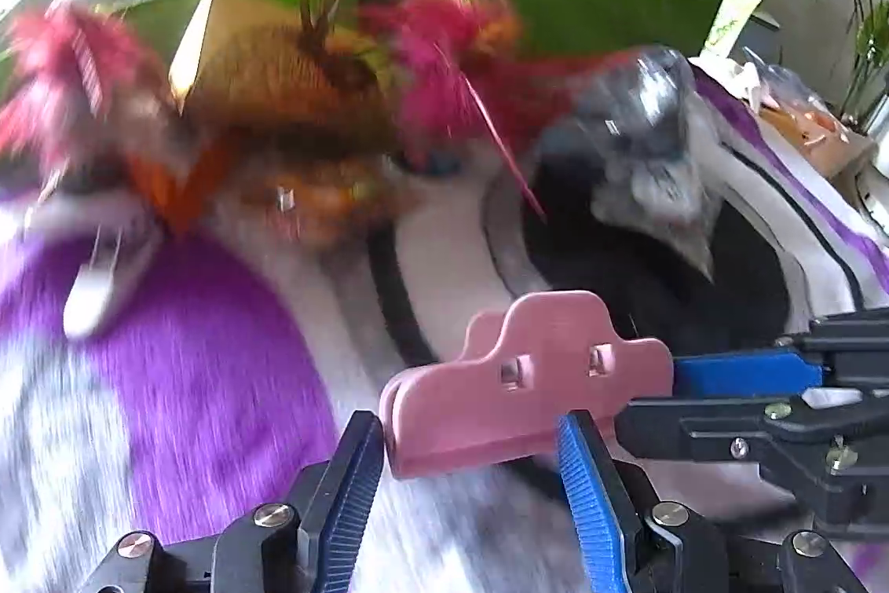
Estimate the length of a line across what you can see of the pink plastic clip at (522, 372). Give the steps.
Physical size ~ 3.9 cm
Endpoints: (510, 308), (539, 453)
Size in pixels = sqrt((539 - 510)**2 + (453 - 308)**2) = 148 px
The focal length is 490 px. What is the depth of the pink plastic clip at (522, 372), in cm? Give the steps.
Depth = focal length * physical size / size in pixels = 490 * 3.9 / 148 = 12.9 cm
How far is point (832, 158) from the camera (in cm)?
116.3
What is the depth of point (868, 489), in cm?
7.2
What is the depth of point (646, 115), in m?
0.180
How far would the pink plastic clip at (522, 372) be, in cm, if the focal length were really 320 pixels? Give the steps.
Depth = focal length * physical size / size in pixels = 320 * 3.9 / 148 = 8.4 cm
